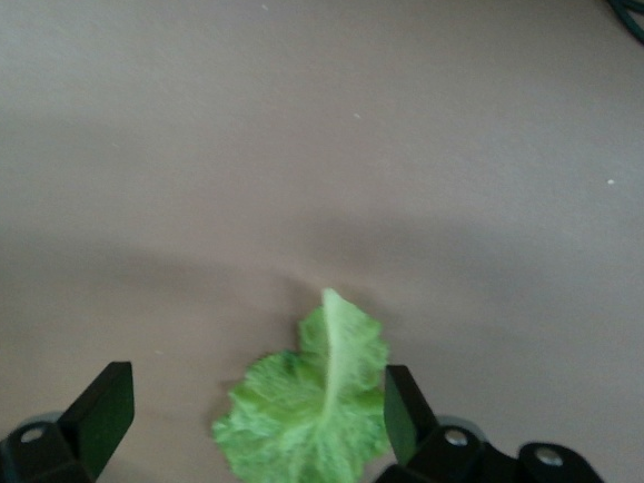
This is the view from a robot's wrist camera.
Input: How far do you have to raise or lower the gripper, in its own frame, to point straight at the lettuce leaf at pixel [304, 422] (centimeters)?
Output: 8.0 centimeters down
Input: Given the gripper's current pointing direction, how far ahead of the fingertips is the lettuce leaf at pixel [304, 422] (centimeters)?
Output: 9.5 centimeters
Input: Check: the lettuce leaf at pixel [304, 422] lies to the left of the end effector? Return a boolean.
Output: False
